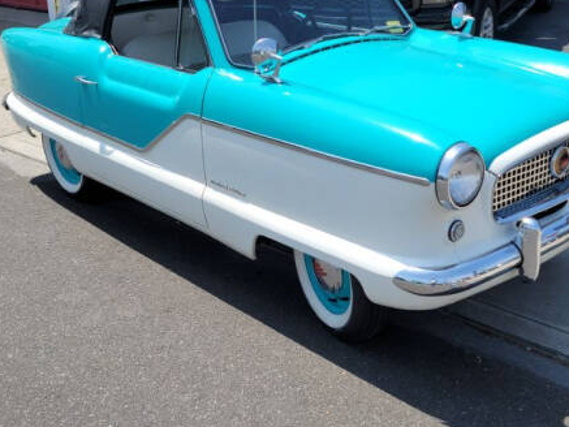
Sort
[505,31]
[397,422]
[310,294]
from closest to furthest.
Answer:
1. [397,422]
2. [310,294]
3. [505,31]

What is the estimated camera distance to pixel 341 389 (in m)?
3.10

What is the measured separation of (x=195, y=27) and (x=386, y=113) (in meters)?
1.24

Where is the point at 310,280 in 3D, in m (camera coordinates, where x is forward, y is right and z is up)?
(3.45, 0.12, -0.30)

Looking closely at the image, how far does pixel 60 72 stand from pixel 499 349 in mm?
2903

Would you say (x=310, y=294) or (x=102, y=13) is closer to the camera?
(x=310, y=294)

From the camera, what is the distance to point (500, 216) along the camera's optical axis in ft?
9.66

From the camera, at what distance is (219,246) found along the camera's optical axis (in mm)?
4416

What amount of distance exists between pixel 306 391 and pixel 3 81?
6.35 m

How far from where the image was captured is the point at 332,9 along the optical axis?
3.95m

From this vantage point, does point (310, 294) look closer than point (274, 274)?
Yes

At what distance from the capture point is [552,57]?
144 inches

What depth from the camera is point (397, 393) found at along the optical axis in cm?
307

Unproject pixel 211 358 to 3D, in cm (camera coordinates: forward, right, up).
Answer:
(336, -30, -61)

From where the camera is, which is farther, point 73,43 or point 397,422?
point 73,43

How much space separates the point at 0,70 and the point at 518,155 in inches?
282

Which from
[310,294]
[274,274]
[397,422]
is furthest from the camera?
[274,274]

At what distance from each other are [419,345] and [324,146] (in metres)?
1.04

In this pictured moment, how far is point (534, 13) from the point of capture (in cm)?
998

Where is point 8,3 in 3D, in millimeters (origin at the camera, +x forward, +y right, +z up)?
(11811, -4164, 3191)

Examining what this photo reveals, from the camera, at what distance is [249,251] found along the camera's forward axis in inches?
136

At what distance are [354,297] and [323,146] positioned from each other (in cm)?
66

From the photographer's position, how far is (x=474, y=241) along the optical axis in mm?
2849
